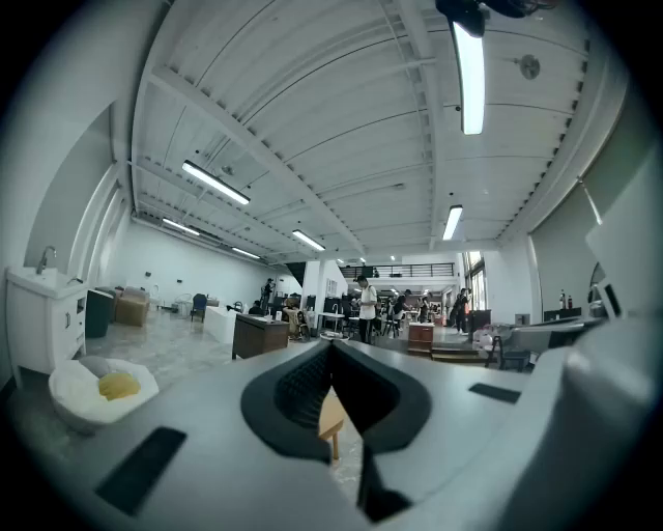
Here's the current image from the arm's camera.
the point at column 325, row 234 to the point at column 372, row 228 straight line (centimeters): 124
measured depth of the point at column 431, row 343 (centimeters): 303
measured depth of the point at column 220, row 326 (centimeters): 280
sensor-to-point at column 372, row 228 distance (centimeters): 348
